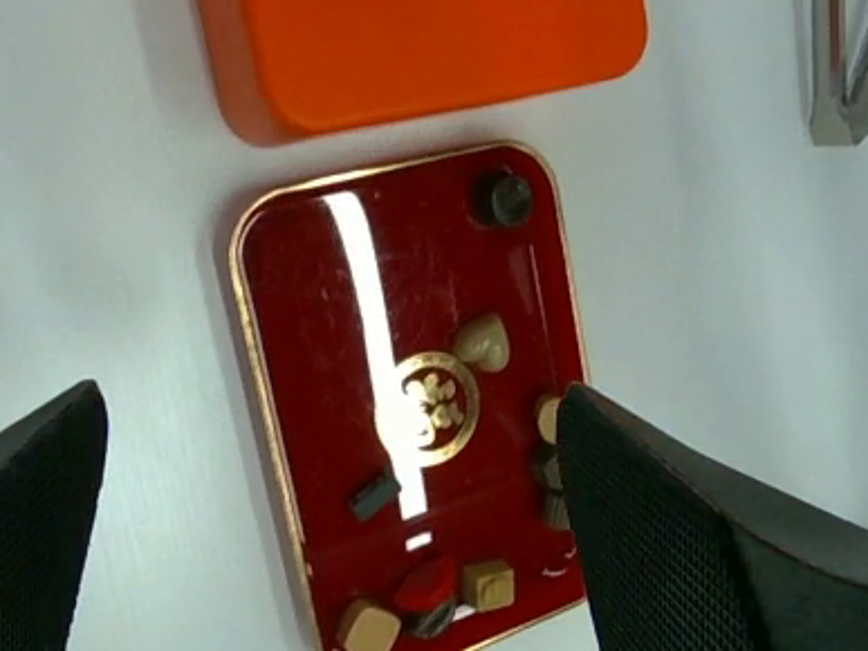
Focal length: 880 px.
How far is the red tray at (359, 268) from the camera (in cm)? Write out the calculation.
True size ≈ 23.9 cm
Edge pixels: (379, 167), (481, 645)
Apparent size = √((481 - 379)² + (645 - 167)²) = 489 px
Distance from the camera = focal length · true size / apparent size = 880 · 23.9 / 489 = 43.0 cm
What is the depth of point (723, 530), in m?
0.09
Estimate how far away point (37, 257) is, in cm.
36.1
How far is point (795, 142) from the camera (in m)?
0.51
